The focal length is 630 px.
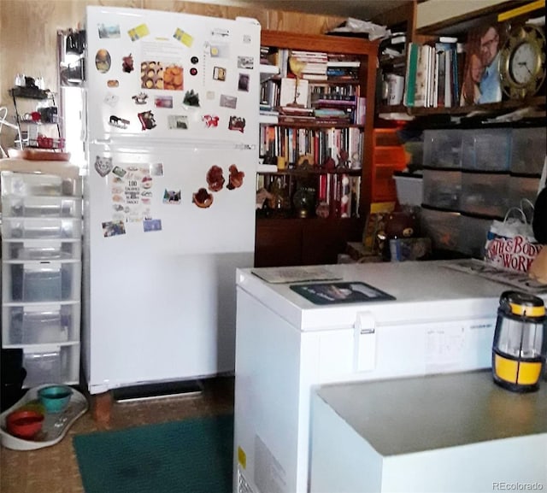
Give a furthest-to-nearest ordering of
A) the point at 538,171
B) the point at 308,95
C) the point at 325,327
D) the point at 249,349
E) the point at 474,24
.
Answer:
the point at 308,95 → the point at 474,24 → the point at 538,171 → the point at 249,349 → the point at 325,327

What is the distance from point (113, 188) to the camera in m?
2.49

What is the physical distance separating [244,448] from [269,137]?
1995mm

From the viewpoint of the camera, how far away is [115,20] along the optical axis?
2.40 m

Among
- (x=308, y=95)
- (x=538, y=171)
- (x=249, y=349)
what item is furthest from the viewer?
(x=308, y=95)

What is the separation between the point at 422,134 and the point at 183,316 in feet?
4.84

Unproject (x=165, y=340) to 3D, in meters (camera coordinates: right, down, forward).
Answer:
(-0.46, 0.40, 2.65)

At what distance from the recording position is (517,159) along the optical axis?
94.3 inches

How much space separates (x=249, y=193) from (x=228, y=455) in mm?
1077

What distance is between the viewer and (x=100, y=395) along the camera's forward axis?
258 cm

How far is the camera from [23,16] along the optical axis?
10.4ft

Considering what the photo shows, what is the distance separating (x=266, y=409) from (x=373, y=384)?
31cm

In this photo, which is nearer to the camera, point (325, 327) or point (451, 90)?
point (325, 327)

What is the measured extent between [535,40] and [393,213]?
1.00m

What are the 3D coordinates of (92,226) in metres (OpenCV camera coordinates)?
(-0.71, -0.08, 2.48)

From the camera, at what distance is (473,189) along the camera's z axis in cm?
265

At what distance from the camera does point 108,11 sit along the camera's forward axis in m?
2.38

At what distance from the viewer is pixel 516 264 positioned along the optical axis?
189 cm

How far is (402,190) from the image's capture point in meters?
3.21

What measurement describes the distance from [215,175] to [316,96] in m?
1.08

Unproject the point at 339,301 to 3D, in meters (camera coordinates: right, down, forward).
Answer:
(0.15, 0.12, 1.41)

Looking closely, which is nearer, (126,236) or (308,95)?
(126,236)

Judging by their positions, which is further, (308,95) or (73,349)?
(308,95)
